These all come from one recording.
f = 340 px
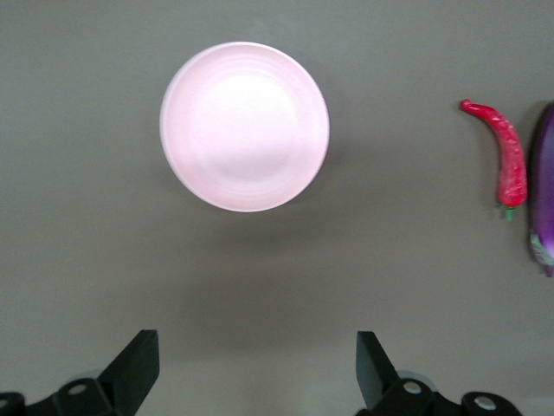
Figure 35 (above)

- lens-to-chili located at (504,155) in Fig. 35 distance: 43.0 centimetres
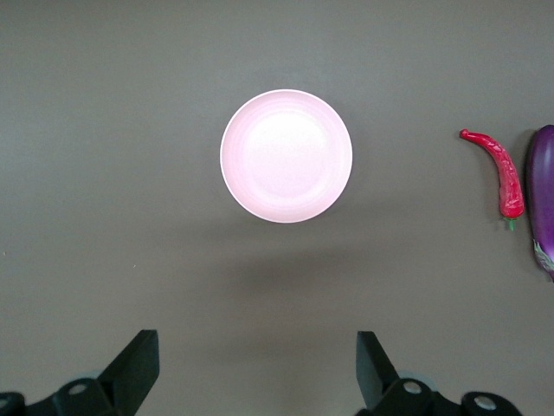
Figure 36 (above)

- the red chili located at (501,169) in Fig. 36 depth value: 50.8 centimetres
